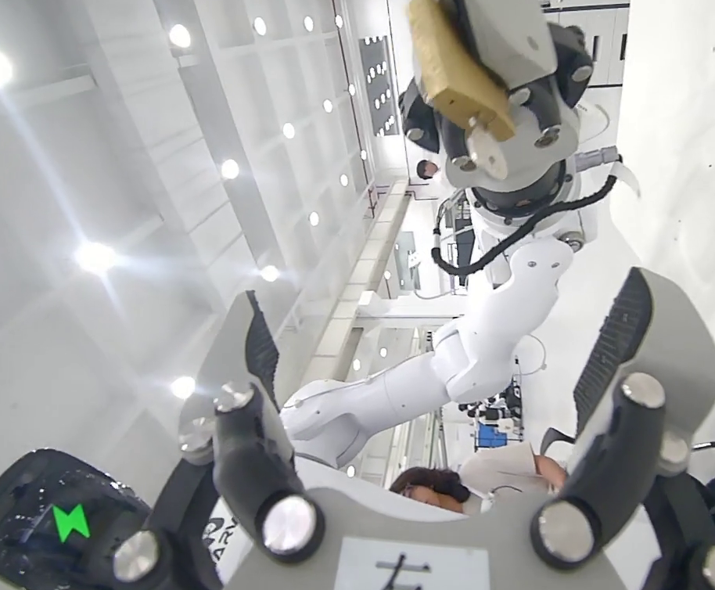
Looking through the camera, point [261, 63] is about 16.3 ft away.
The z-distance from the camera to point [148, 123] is 11.6 ft.
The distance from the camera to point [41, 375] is 10.3 ft.
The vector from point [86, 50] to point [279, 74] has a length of 9.0 ft.
